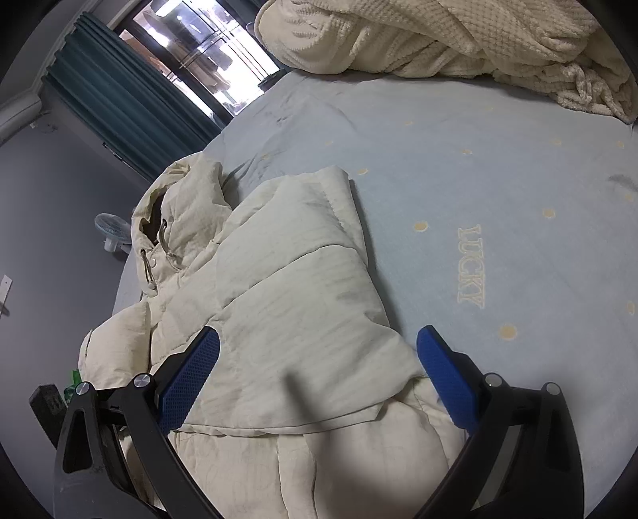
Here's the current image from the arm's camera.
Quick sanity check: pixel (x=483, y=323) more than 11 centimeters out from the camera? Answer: yes
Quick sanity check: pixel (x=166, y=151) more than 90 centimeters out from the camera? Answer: yes
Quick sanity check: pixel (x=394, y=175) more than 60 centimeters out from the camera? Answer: no
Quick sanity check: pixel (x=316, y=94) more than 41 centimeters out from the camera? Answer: yes
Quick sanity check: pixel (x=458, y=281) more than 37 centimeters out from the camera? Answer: no
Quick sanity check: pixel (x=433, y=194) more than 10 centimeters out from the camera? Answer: yes
